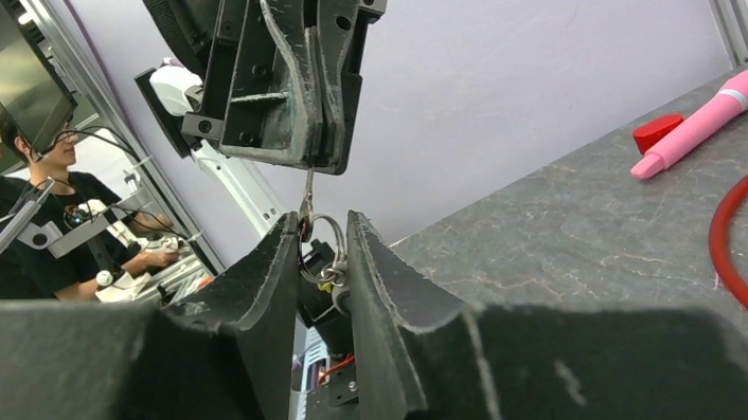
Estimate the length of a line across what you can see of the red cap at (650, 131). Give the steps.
True span ≈ 6.1 cm
Endpoints: (637, 143), (673, 114)
Span in pixels = √((673 − 637)² + (143 − 114)²) = 46 px
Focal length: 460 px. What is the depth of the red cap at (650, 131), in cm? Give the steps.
Distance from the camera = focal length × true span ÷ span in pixels = 460 × 6.1 ÷ 46 = 61.0 cm
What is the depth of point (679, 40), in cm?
78.8
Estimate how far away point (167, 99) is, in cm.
52.4
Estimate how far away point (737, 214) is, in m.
0.459
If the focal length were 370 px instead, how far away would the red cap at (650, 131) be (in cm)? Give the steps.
Distance from the camera = focal length × true span ÷ span in pixels = 370 × 6.1 ÷ 46 = 49.1 cm
